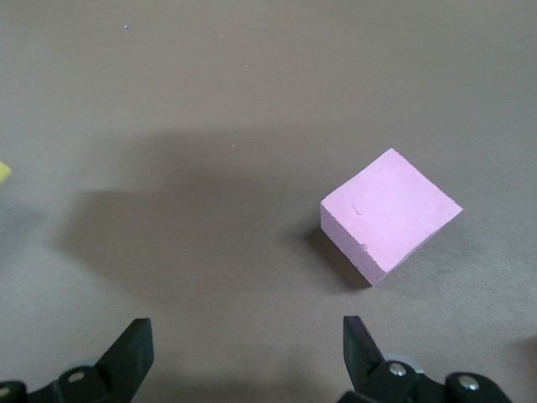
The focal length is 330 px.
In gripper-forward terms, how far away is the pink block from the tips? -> approximately 4.4 cm
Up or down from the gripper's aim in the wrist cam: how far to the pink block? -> up 4.8 cm
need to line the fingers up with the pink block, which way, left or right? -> right
